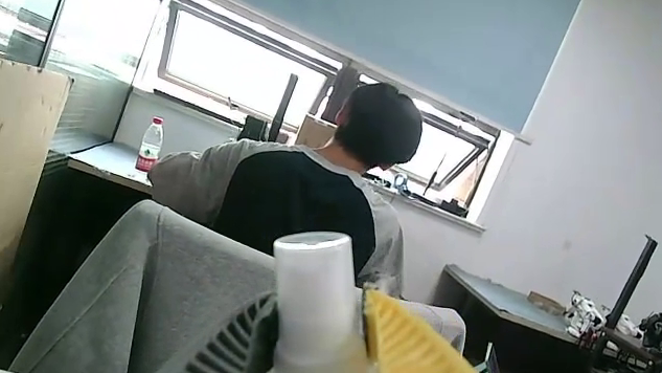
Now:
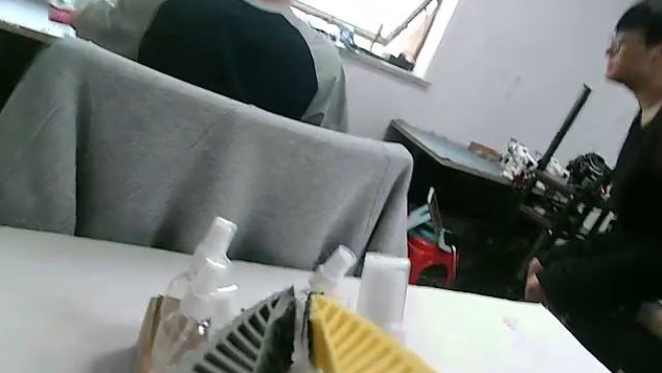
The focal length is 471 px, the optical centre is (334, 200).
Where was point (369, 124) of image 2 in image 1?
[423, 268]
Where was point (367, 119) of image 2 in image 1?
[420, 264]
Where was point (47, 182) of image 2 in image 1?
[104, 339]
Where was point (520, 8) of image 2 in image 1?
[572, 162]
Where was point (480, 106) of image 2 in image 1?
[538, 254]
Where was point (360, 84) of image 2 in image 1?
[413, 229]
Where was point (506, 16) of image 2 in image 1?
[559, 168]
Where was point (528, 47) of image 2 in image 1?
[584, 198]
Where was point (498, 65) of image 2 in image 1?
[554, 214]
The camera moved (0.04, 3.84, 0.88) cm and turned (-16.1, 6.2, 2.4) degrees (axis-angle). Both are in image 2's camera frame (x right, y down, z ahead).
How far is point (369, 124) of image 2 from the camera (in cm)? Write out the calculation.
Match in image 1: (423, 268)
Lens distortion: small
With the camera's turn undone = (423, 268) rotated by (16.1, -6.2, -2.4) degrees = (371, 132)
Shift in y = 132 − 124 = 8 px, too small to triangulate
Depth by eye ≈ 263.8 cm
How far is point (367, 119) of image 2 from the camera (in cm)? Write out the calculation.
Match in image 1: (420, 264)
Lens distortion: small
With the camera's turn undone = (420, 264) rotated by (16.1, -6.2, -2.4) degrees = (368, 128)
Shift in y = 128 − 119 = 9 px, too small to triangulate
Depth by eye ≈ 262.8 cm
